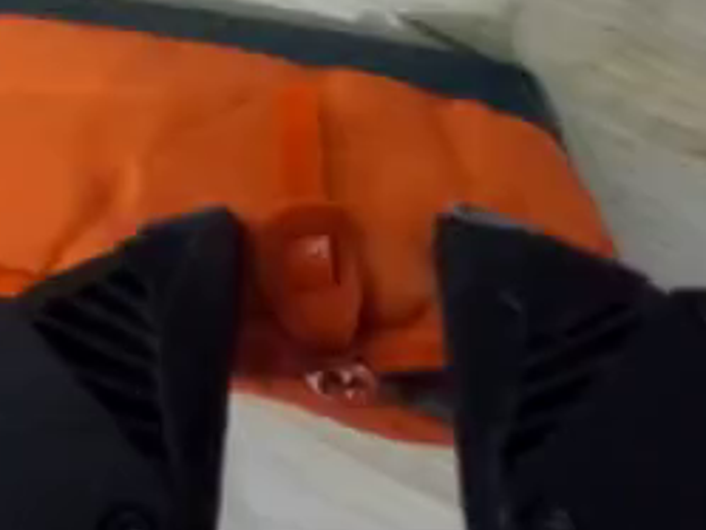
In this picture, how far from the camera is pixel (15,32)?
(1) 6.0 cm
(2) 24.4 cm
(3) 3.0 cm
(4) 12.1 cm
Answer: 2
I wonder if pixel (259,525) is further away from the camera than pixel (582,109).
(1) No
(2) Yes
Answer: 2
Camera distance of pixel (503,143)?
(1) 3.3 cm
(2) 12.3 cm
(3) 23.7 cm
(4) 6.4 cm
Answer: 3
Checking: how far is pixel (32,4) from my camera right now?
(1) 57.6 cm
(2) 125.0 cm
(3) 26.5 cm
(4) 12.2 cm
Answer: 3
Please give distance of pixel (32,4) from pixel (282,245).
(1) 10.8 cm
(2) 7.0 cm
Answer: 1
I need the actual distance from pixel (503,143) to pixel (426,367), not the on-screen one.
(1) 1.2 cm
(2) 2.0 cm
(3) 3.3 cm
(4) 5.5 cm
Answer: 4
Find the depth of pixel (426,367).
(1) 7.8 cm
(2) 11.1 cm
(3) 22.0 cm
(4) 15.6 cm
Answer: 3
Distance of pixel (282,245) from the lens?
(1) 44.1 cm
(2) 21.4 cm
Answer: 2
